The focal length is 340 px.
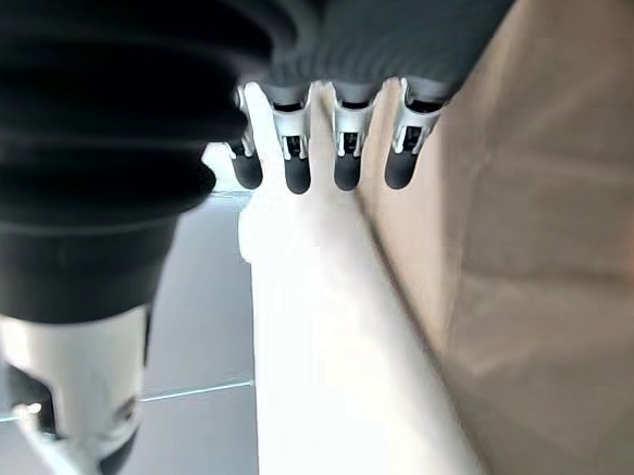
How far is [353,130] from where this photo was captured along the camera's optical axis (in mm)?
164

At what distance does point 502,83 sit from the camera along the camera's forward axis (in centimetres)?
28.9

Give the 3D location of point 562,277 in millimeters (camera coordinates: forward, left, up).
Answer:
(297, -207, -34)

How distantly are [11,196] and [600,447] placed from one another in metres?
0.43

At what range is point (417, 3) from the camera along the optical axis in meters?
0.07

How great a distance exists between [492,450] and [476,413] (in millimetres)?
33

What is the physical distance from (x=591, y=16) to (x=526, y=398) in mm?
327

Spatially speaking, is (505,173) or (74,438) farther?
(505,173)

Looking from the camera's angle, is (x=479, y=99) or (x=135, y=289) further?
(x=479, y=99)

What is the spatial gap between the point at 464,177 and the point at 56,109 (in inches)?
11.31

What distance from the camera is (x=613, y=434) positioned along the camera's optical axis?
0.30 metres

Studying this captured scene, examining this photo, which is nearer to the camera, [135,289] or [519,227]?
[135,289]

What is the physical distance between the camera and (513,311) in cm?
29.0

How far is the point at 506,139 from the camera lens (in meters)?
0.29

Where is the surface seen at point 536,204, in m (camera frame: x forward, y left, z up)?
(0.294, -0.182, 0.027)

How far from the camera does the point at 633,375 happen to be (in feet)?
1.01

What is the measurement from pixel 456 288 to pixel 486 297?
2.7cm

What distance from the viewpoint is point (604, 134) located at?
0.995 ft

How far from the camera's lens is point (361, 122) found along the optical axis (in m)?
0.16

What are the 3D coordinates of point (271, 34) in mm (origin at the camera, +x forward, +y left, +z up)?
(65, 9, 38)

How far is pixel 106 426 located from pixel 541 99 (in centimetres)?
35.5
